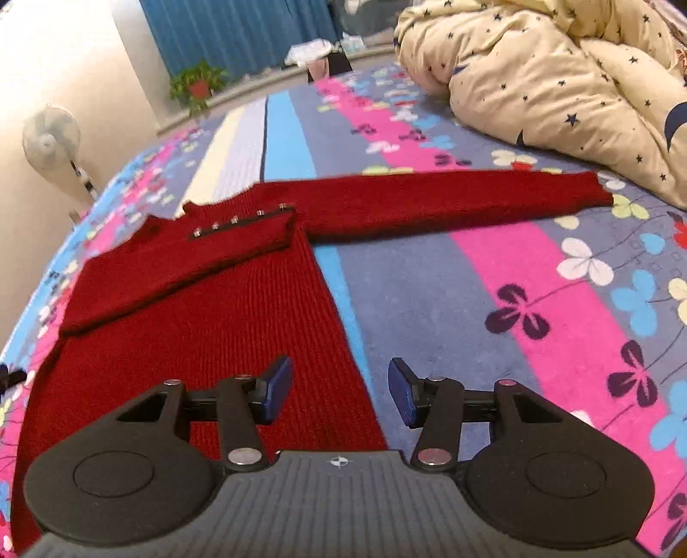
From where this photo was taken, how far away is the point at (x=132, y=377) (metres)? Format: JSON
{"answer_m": 0.296}
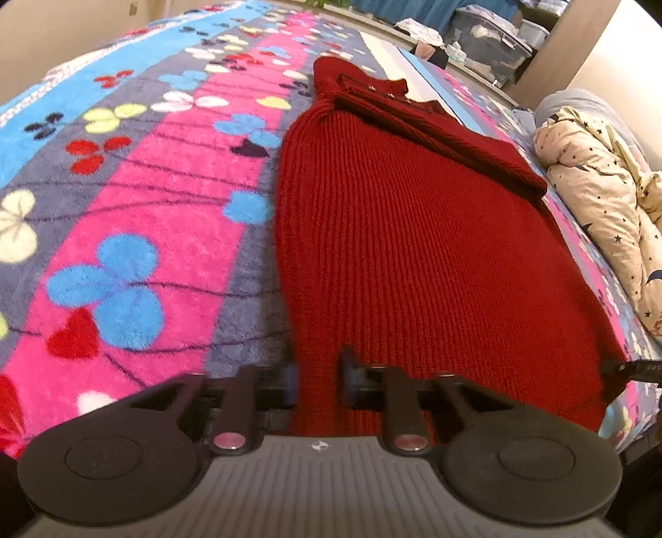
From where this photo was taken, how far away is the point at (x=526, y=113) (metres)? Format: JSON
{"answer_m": 1.235}
